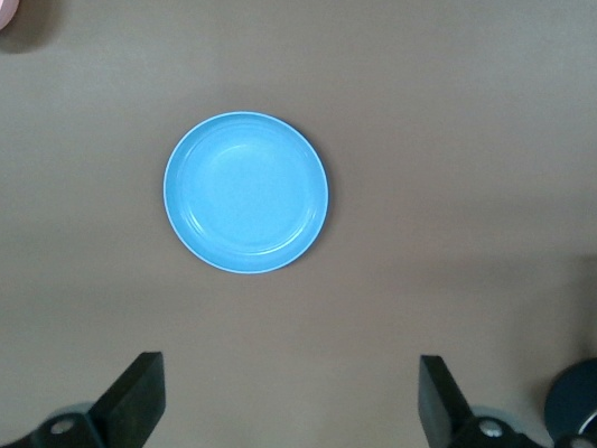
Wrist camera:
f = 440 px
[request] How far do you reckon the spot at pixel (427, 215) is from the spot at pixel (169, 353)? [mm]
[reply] 395 mm.
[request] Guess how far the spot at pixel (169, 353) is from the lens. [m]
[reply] 0.613 m.
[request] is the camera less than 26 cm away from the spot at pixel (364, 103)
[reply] Nope.
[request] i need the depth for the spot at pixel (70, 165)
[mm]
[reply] 559 mm.
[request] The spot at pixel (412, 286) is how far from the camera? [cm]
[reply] 56.3 cm.
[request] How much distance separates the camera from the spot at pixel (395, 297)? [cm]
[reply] 56.9 cm.
